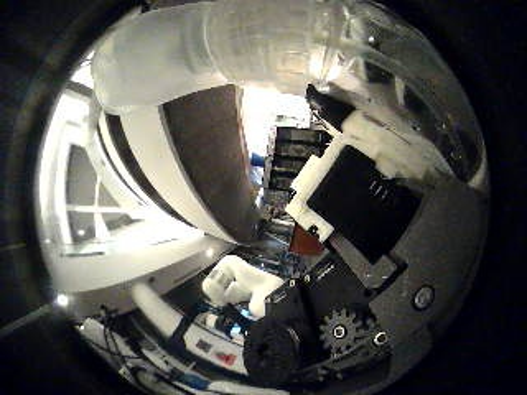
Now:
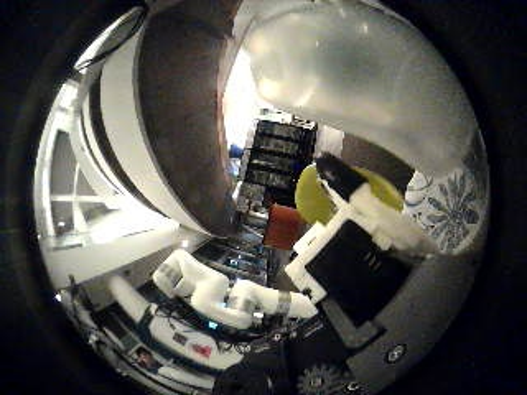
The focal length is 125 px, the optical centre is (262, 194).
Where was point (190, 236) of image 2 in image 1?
[214, 244]
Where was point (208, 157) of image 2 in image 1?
[232, 165]
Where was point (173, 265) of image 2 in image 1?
[225, 271]
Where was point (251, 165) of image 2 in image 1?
[273, 172]
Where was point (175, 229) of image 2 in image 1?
[200, 238]
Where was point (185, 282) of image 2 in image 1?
[237, 287]
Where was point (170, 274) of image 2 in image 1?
[222, 280]
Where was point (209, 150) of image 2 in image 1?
[233, 159]
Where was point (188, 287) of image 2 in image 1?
[241, 292]
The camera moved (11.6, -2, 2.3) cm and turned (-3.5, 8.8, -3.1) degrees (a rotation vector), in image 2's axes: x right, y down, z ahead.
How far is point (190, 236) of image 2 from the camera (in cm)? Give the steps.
Match in image 1: (214, 244)
Lens distortion: too large to triangulate
Estimated depth ≈ 414.6 cm
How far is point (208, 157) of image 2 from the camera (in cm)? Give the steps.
Match in image 1: (232, 165)
Lens distortion: small
With the camera's turn undone = (232, 165) rotated by (3.5, -8.8, 3.1) degrees = (212, 153)
Disparity in x = 212 - 208 = 4 px, too small to triangulate
Estimated depth ≈ 228.1 cm
